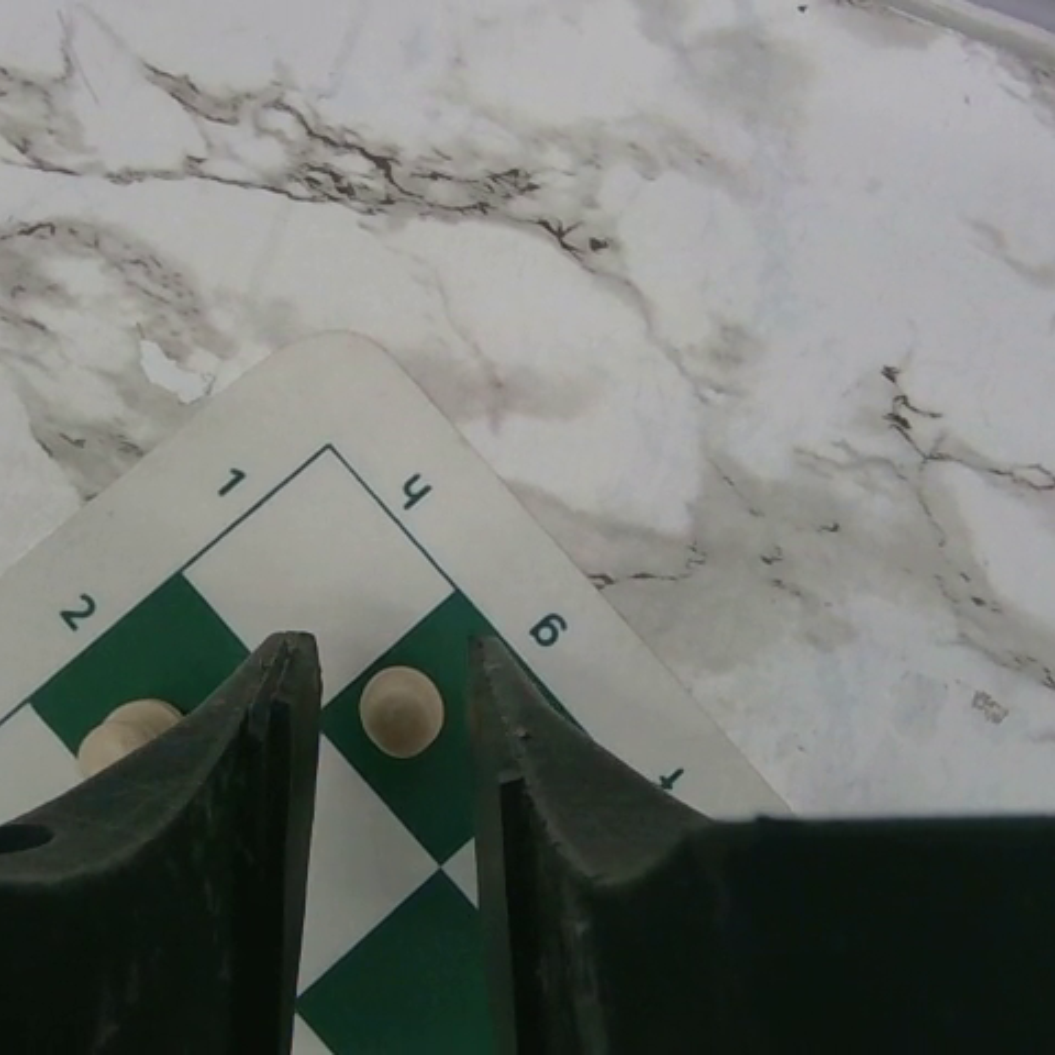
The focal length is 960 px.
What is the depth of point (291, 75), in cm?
19.5
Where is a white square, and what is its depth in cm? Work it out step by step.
Location: (317, 570)
Edge pixels: (246, 646), (389, 519)
Size in the image = √((389 - 246)² + (646 - 519)²) = 191 px
Actual size ≈ 3.6 cm
Depth = focal length · actual size / size in the image = 960 · 3.6 / 191 = 18.1 cm
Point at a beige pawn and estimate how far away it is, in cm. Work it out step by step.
Location: (401, 704)
Edge pixels: (402, 667), (402, 757)
Size in the image = 757 - 667 = 90 px
Actual size ≈ 1.7 cm
Depth = focal length · actual size / size in the image = 960 · 1.7 / 90 = 18.1 cm
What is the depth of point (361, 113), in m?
0.20
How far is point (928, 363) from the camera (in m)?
0.20
